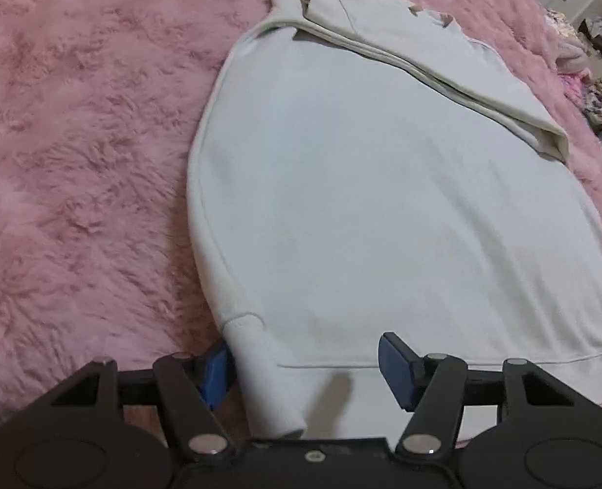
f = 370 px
1. Would the surface at <403, 81> be farther from the viewpoint than the surface at <314, 304>?
Yes.
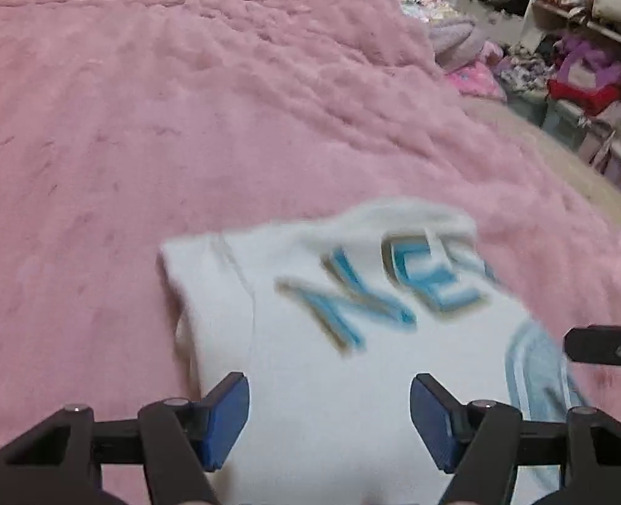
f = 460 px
2. Would the surface at <0, 163> be farther from the viewpoint than the surface at <167, 414>?
Yes.
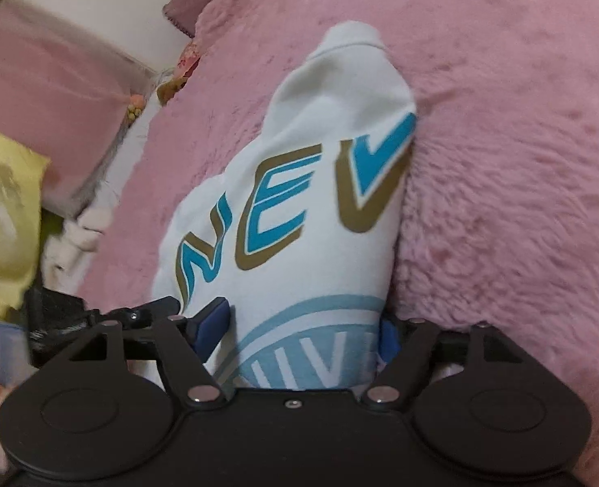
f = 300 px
3. Would the surface at <117, 378> be farther from the viewpoint than the surface at <117, 106>?
No.
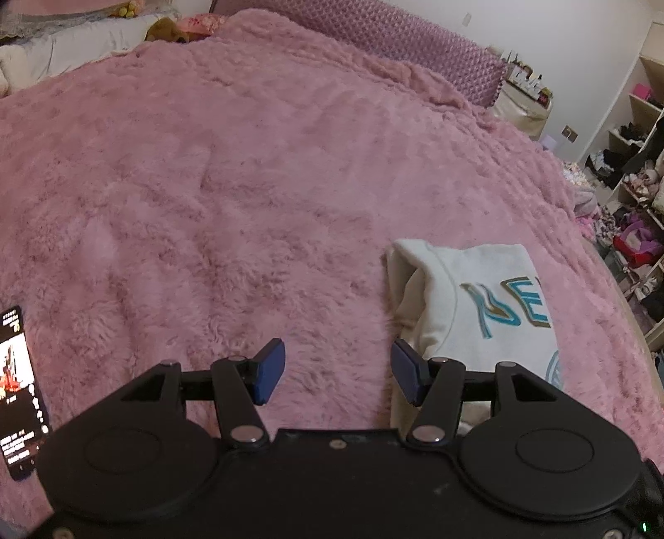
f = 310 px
4. Would the surface at <251, 331> be farther from the viewpoint than the surface at <230, 251>?
No.
